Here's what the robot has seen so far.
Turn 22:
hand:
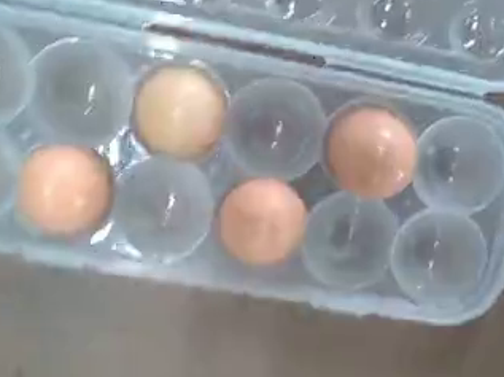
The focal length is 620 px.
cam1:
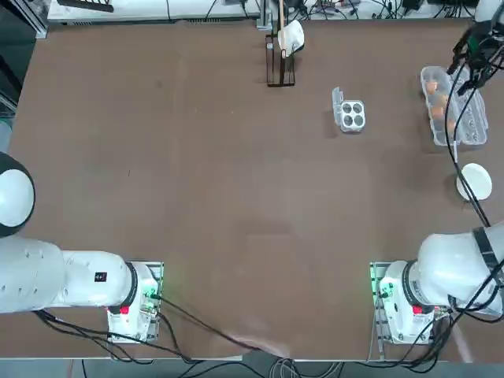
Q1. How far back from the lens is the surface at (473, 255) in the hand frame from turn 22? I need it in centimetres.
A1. 30 cm

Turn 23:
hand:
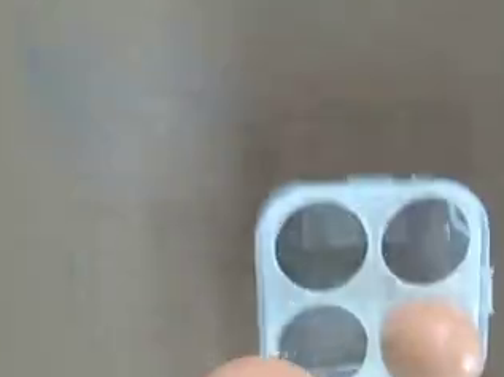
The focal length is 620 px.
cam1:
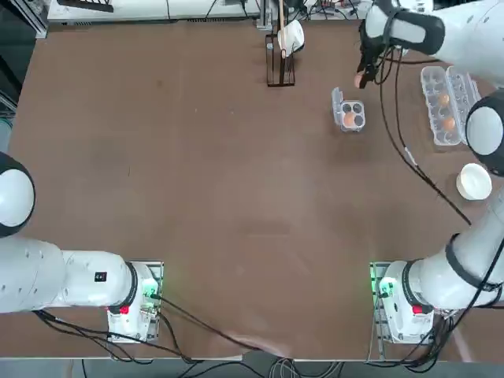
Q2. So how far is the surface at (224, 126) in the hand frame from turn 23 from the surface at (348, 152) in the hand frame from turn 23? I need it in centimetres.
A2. 6 cm

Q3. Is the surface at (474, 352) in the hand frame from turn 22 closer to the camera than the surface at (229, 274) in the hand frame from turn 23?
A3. No

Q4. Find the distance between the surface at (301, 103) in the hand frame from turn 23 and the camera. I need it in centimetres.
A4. 28 cm

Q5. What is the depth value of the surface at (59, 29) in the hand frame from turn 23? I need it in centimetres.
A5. 28 cm

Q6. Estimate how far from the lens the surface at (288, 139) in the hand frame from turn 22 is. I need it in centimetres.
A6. 31 cm

